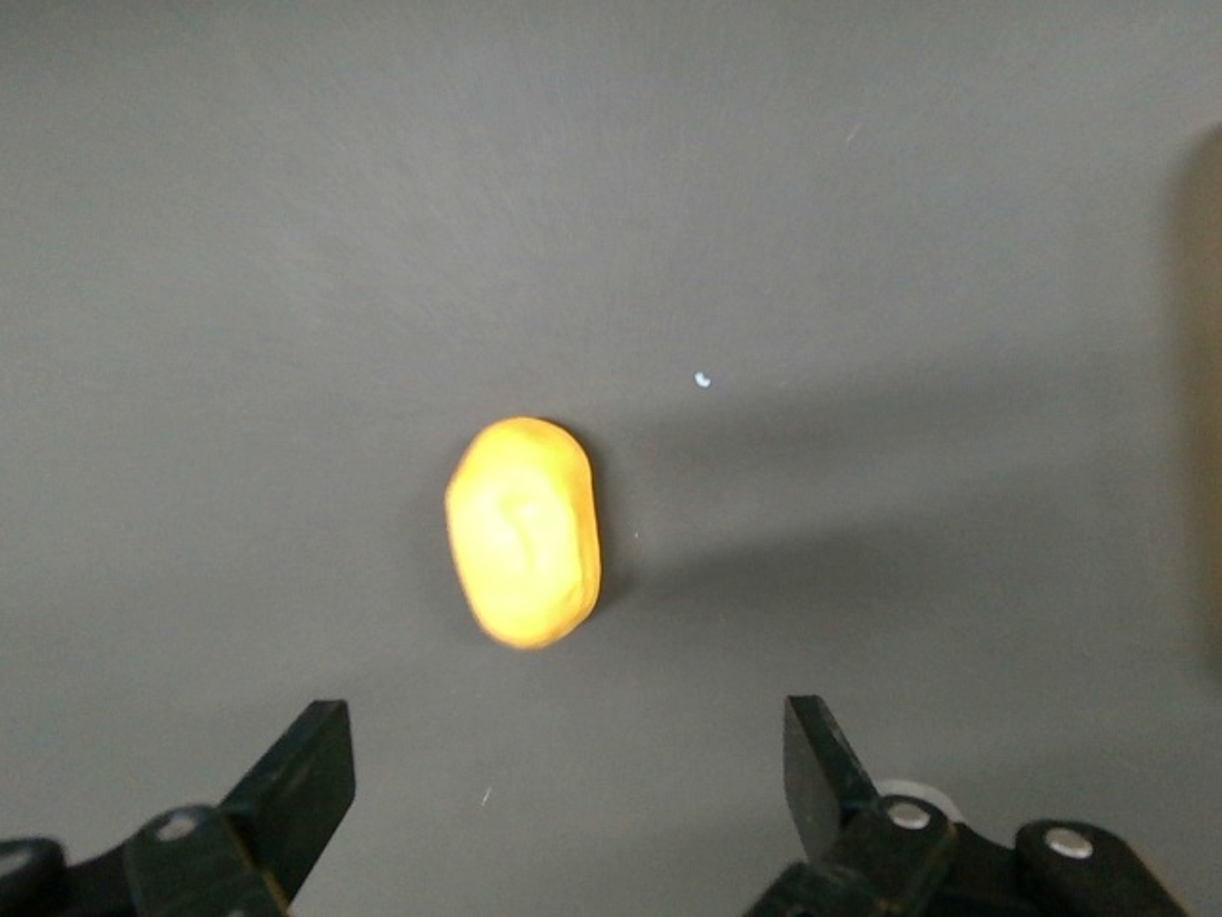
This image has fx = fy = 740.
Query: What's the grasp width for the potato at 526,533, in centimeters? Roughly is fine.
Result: 6
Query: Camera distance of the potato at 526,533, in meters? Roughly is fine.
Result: 0.28
